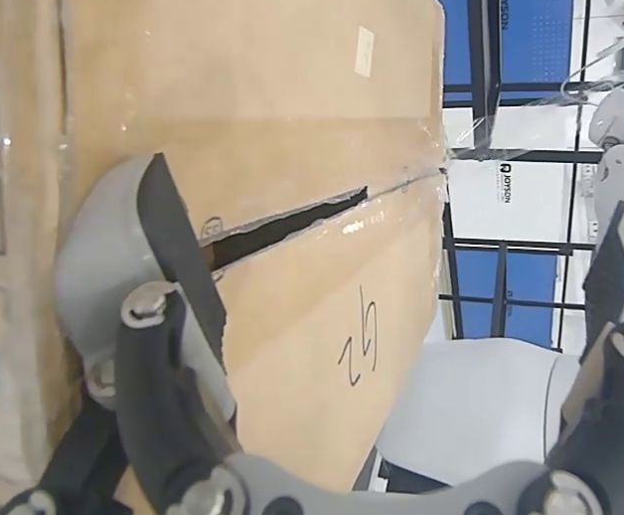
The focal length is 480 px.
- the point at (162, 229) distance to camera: 10.2 cm
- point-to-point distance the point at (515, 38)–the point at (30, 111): 324.1 cm
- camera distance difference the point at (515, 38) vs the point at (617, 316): 263.4 cm
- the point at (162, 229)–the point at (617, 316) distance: 9.1 cm
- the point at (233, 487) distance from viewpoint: 6.4 cm
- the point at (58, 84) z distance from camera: 9.4 cm
